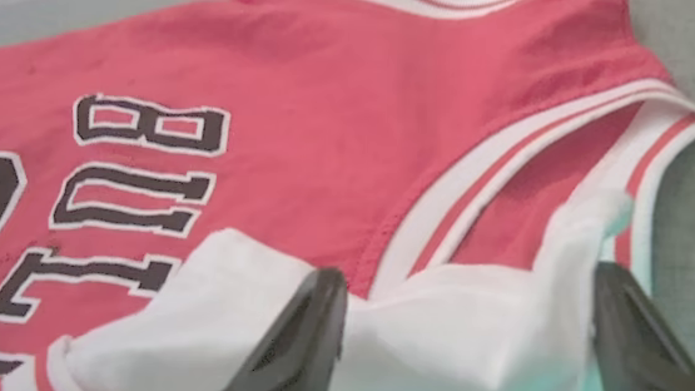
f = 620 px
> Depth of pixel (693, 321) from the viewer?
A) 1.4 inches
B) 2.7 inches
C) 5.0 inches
C)
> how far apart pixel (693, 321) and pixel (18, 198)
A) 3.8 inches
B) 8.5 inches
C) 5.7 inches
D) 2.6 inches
B)
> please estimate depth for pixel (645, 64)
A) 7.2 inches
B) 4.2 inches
A)
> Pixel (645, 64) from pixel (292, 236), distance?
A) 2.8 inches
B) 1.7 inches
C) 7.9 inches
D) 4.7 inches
D)
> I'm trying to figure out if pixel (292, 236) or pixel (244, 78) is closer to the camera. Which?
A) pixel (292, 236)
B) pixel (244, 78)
A)
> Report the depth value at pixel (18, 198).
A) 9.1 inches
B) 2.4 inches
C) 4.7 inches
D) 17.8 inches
A)
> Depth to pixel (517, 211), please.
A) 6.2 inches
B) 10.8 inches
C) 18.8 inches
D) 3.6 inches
A)
